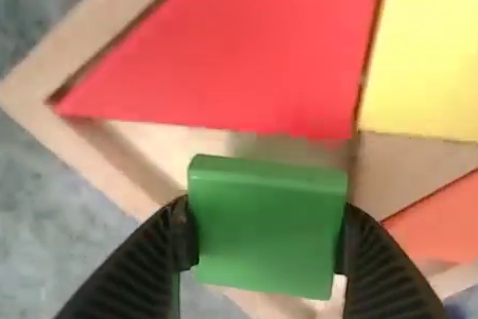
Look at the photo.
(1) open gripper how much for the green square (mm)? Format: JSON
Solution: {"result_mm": 33}
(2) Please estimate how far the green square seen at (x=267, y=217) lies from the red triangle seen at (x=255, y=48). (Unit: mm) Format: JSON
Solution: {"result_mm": 39}
